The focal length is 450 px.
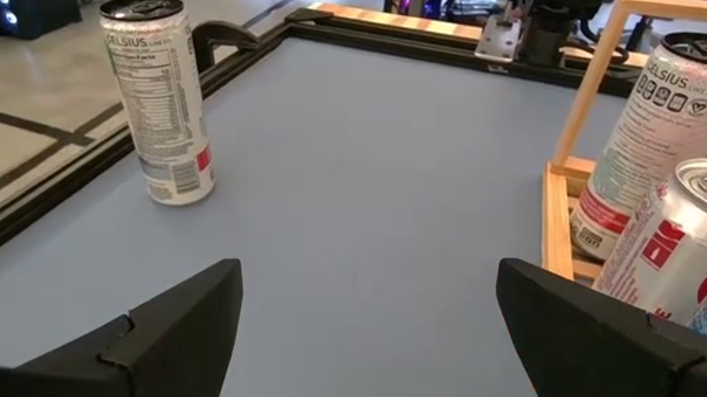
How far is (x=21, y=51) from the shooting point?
104.98 inches

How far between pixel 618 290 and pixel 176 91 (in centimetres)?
31.0

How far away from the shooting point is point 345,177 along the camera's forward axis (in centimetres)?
42.8

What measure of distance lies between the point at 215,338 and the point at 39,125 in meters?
2.457

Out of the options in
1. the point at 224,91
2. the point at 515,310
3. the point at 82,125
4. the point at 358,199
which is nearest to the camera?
the point at 515,310

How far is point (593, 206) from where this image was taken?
0.344 meters

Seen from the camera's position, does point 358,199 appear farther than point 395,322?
Yes

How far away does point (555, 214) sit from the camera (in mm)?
375

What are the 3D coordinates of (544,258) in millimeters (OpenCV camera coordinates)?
(145, 45, 344)

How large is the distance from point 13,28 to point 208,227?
138.77 inches

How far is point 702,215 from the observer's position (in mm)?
212

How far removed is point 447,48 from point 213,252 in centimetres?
50.4

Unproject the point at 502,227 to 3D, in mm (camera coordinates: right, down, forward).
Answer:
(127, 25, 386)

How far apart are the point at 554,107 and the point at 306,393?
0.485 metres

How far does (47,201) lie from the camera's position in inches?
14.23

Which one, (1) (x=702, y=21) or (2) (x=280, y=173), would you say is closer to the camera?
(1) (x=702, y=21)

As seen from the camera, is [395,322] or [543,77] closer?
[395,322]

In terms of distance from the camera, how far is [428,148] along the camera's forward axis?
0.479m

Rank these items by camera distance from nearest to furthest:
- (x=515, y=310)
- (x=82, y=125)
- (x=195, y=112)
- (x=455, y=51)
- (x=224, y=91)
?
(x=515, y=310) < (x=195, y=112) < (x=224, y=91) < (x=455, y=51) < (x=82, y=125)

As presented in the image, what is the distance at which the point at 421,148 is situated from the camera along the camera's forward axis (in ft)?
1.568

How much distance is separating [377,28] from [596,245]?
21.27 inches

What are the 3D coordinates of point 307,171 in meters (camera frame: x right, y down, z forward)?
(-0.045, -0.026, 0.432)

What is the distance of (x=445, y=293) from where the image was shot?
325mm
